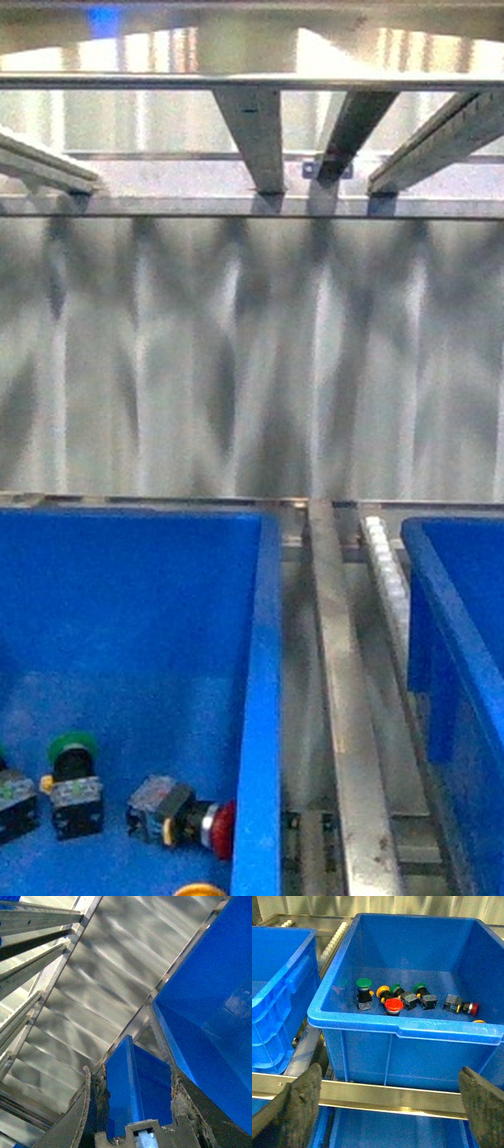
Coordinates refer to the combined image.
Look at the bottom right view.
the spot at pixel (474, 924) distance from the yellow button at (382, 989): 13 inches
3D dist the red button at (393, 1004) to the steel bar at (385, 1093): 9 inches
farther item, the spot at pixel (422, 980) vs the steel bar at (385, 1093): The spot at pixel (422, 980)
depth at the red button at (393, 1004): 19 inches
